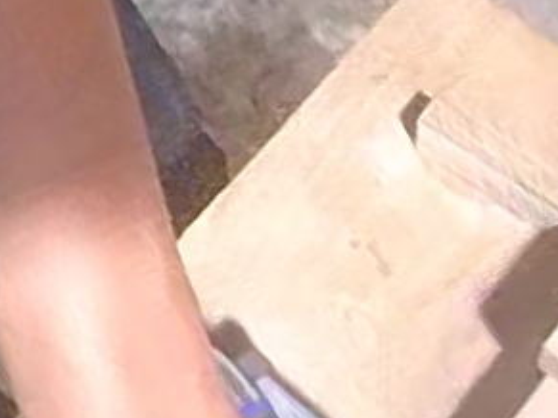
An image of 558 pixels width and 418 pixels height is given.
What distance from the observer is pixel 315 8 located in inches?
55.33

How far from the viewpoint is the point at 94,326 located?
0.962ft

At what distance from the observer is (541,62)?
1.584 ft

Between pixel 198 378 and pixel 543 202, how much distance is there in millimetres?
197

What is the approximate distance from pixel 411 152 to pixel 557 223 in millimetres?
69

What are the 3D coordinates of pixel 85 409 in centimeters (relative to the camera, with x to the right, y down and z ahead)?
(-5.0, 5.1, 29.4)

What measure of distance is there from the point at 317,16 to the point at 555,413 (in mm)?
1069

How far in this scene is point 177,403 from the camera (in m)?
0.298

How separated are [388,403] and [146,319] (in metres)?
0.173

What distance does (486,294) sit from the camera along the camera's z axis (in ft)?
1.470

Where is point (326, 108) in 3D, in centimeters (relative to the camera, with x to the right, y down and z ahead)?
(2.0, -4.3, 48.5)

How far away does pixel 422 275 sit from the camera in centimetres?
45.6

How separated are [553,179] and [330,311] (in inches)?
4.05

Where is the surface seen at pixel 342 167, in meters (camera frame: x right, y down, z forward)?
(0.026, -0.017, 0.475)

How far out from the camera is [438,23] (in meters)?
0.500

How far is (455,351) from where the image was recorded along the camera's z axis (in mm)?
444

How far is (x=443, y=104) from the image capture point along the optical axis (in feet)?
1.573

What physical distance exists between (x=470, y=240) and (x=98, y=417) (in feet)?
0.684
